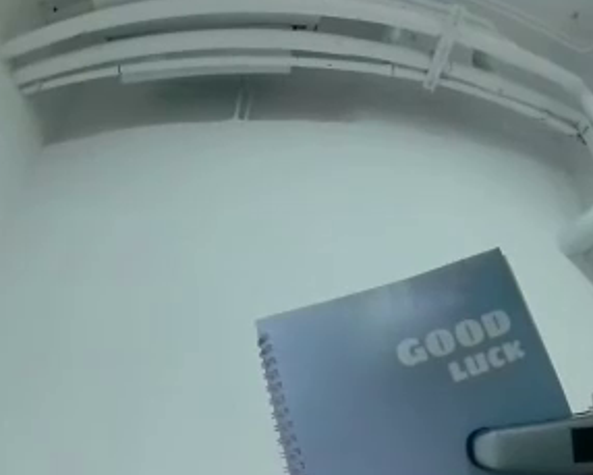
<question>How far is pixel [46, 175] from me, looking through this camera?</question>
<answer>It's about 1.46 meters away.</answer>
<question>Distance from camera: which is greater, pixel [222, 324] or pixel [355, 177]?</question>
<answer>Pixel [355, 177] is the more distant one.</answer>
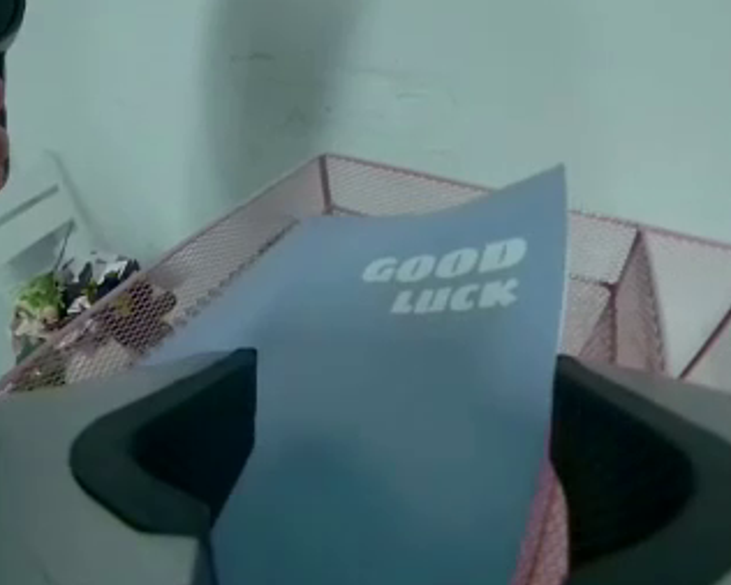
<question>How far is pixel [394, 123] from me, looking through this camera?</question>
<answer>It's about 0.43 meters away.</answer>
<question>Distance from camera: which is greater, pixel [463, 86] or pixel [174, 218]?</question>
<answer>Pixel [174, 218] is the more distant one.</answer>
